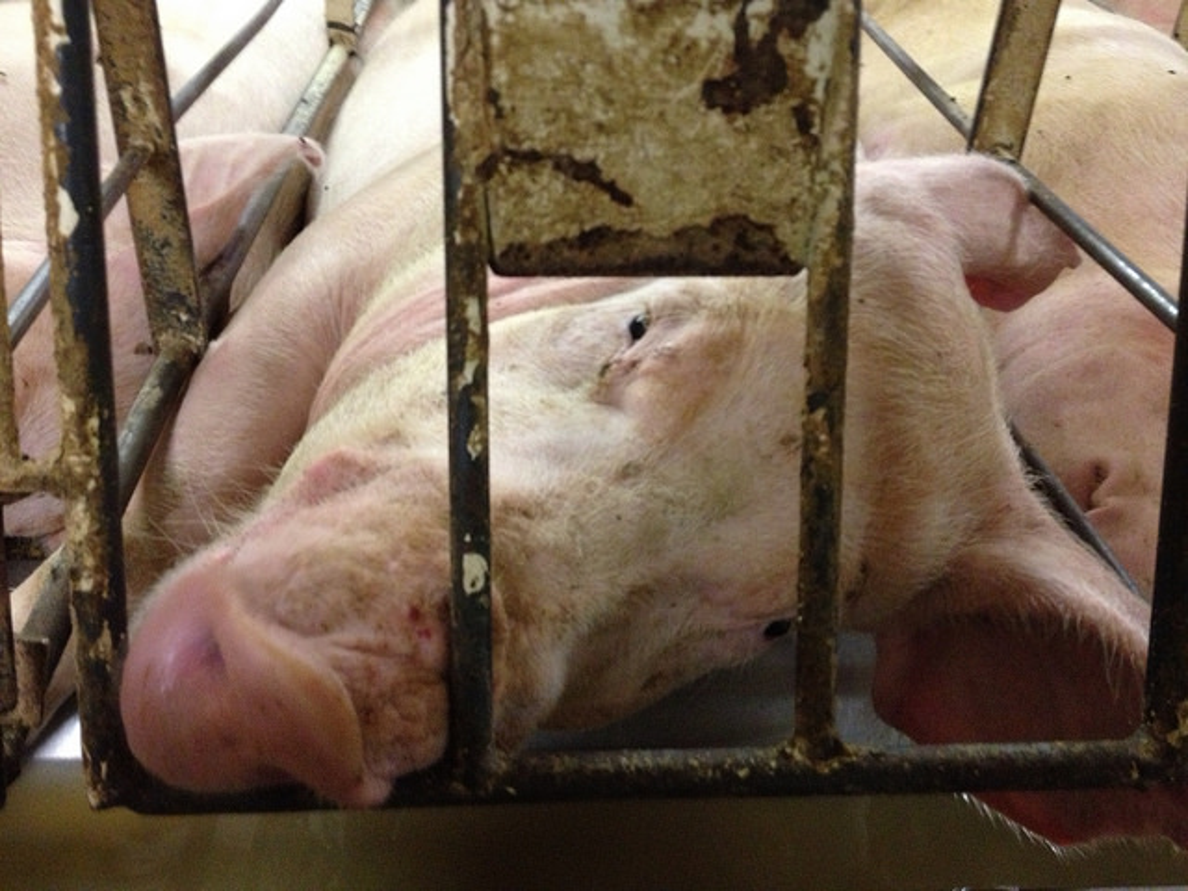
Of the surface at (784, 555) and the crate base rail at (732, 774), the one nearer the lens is the crate base rail at (732, 774).
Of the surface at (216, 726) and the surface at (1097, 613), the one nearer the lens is the surface at (216, 726).
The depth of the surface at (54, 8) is 937 millimetres.
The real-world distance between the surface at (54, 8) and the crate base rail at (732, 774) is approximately 486 millimetres.
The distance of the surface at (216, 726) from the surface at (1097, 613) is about 569 millimetres.
